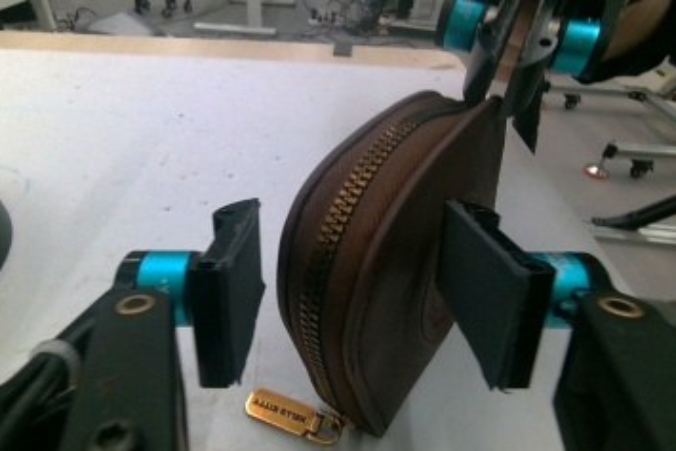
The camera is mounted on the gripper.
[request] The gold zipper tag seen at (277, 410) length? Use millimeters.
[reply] 33
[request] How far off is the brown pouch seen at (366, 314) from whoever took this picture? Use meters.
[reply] 0.087
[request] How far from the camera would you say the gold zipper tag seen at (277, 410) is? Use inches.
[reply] 5.4
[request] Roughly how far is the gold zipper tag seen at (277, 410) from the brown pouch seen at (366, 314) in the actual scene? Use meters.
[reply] 0.070
